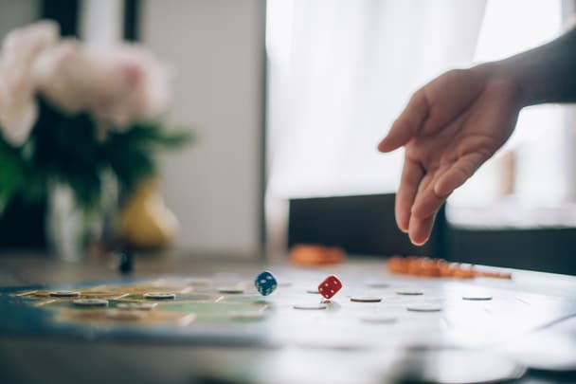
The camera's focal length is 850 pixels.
The distance from the camera to the yellow vase seen at [147, 218] is 1.96 meters.
In reality, the yellow vase seen at [147, 218] is 0.13 meters wide.
The distance between the camera and the glass vase seen at [77, 220] comes out to 1.98 meters.
